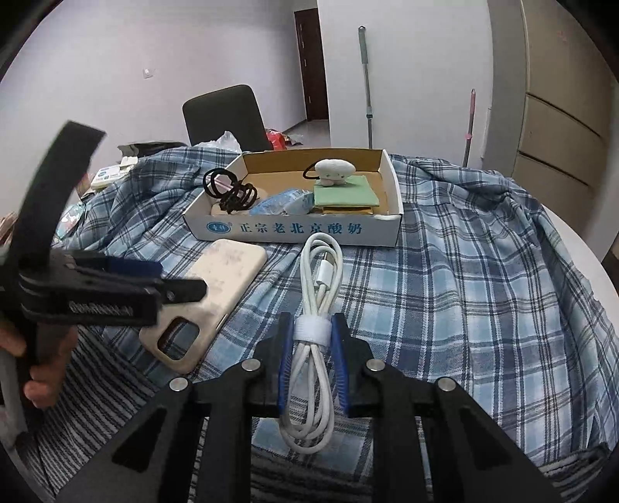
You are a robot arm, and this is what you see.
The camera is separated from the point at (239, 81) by 2008mm.
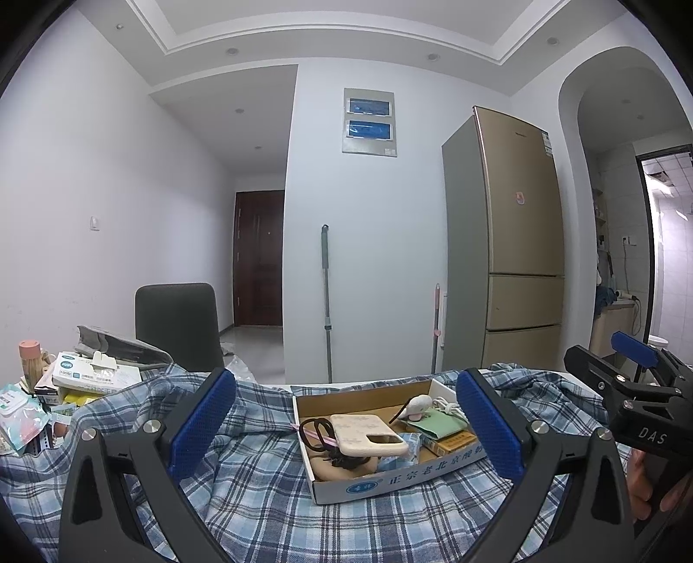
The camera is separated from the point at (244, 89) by 1592mm.
